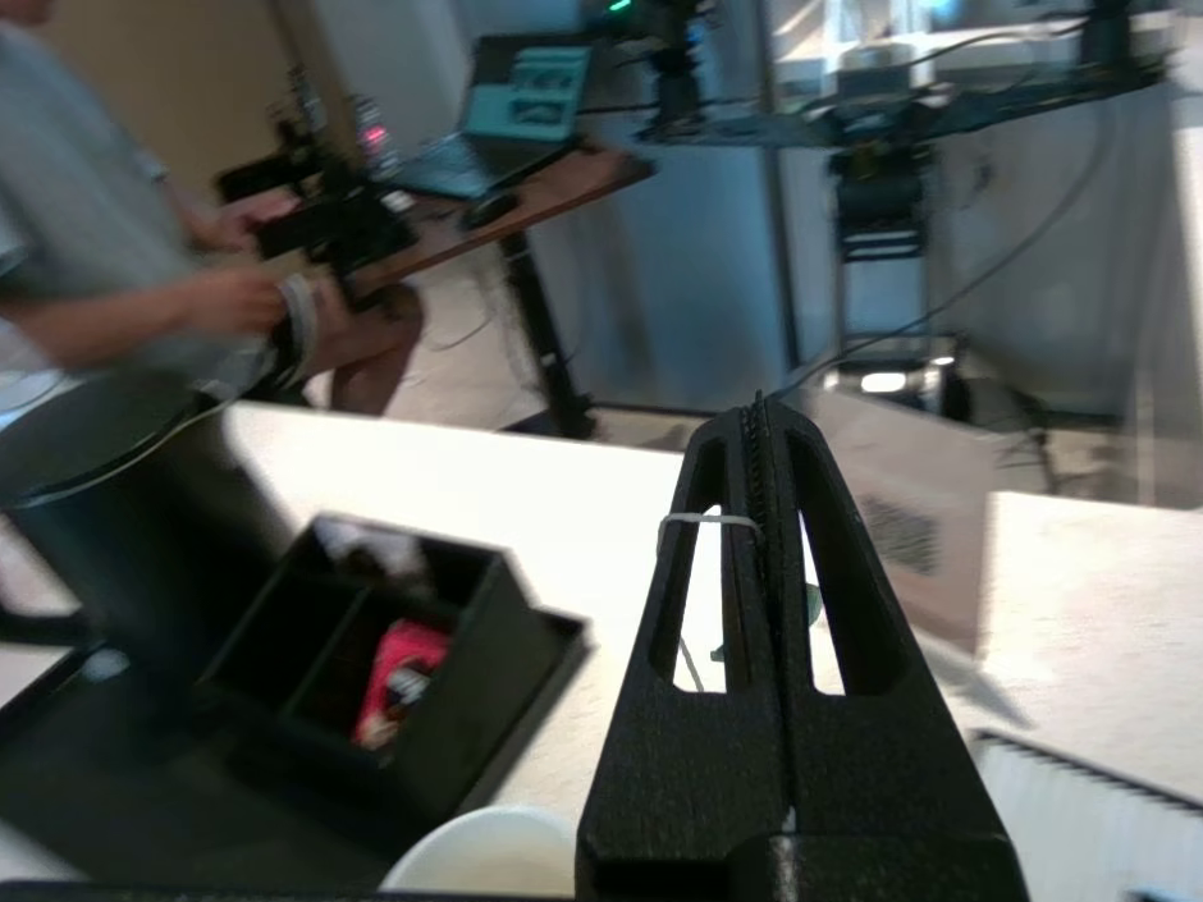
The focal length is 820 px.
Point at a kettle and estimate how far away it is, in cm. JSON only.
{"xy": [111, 475], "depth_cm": 43.6}
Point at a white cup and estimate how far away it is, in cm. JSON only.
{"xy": [498, 852], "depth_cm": 33.3}
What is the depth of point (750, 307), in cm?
173.7
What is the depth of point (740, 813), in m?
0.069
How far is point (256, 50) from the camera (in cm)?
249.8
